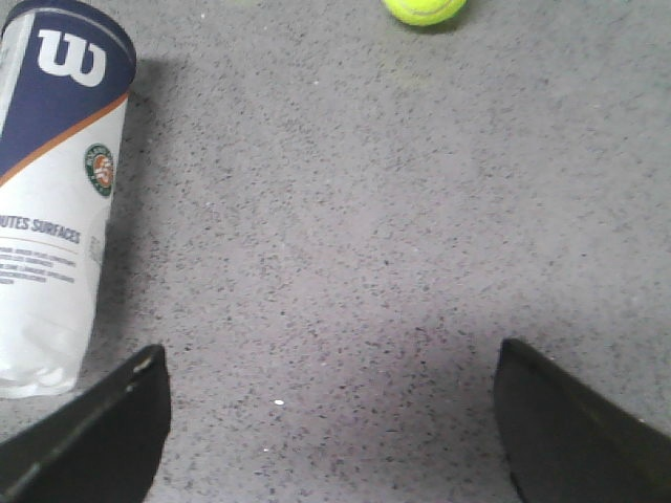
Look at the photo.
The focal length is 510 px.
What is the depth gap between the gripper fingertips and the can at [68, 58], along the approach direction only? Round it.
21 cm from the fingertips.

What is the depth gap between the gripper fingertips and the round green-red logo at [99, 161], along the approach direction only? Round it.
20 cm from the fingertips.

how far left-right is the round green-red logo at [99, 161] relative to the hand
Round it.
Probably 13 cm to the left.

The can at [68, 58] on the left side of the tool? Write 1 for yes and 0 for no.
1

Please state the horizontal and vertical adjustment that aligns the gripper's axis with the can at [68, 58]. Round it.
You'd move 15 cm to the left and 6 cm up.

